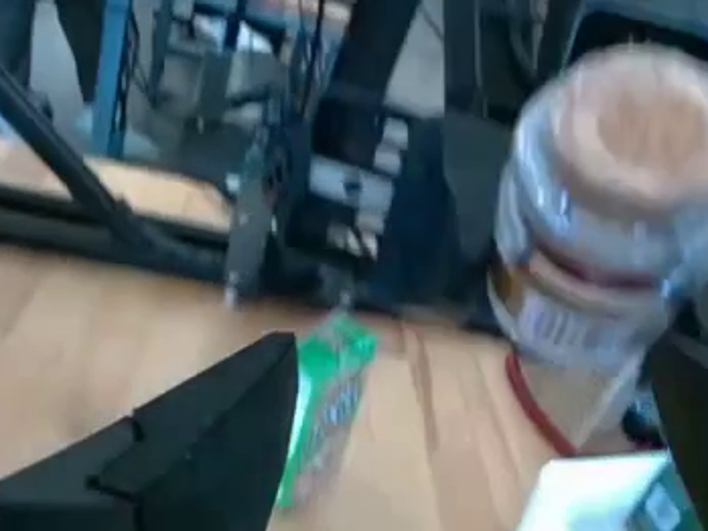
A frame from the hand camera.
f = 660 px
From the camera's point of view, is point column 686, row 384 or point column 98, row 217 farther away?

point column 98, row 217

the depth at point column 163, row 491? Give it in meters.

0.066 metres

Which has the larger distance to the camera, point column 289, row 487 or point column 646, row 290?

point column 289, row 487

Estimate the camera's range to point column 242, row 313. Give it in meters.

0.626 metres

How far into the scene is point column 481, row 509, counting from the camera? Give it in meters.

0.510 metres

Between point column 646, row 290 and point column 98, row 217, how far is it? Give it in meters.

0.563 metres

